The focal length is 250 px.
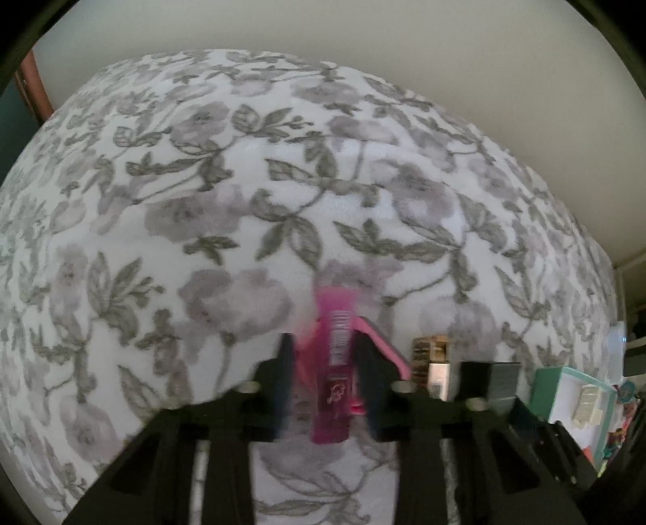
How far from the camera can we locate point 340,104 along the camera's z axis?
0.212 meters

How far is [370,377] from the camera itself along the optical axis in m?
0.087

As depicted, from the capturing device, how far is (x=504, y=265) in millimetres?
180

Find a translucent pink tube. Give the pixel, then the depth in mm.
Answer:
(334, 323), 118 mm

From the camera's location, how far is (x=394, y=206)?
6.77 inches

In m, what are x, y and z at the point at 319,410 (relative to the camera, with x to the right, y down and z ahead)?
(-0.001, 0.064, 0.108)

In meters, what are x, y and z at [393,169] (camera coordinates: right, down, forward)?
(0.059, -0.089, 0.185)

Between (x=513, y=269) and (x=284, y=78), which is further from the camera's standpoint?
(x=284, y=78)

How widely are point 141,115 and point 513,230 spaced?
0.411 m

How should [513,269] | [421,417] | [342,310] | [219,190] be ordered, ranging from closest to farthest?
[421,417]
[342,310]
[219,190]
[513,269]

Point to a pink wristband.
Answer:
[382,348]

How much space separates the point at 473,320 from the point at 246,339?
0.522ft

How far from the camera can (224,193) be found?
0.151 metres

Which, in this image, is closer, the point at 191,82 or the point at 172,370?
the point at 172,370

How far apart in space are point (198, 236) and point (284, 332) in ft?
0.277

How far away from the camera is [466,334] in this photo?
0.155 m

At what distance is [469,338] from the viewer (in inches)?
6.10

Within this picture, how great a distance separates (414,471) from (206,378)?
0.399 feet

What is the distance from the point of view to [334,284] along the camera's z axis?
153 millimetres
